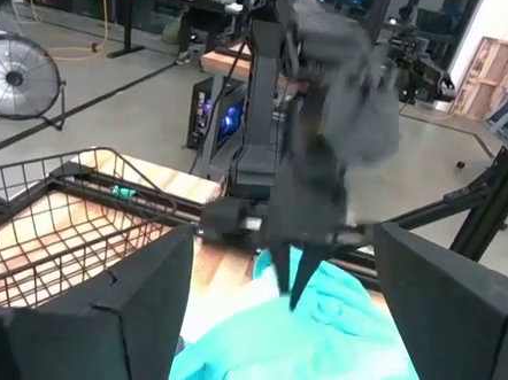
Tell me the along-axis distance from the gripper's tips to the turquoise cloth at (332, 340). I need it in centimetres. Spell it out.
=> Twenty centimetres.
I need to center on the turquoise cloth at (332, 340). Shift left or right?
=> Right.
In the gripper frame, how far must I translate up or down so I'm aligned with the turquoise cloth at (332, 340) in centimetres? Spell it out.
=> Down: twenty-three centimetres.
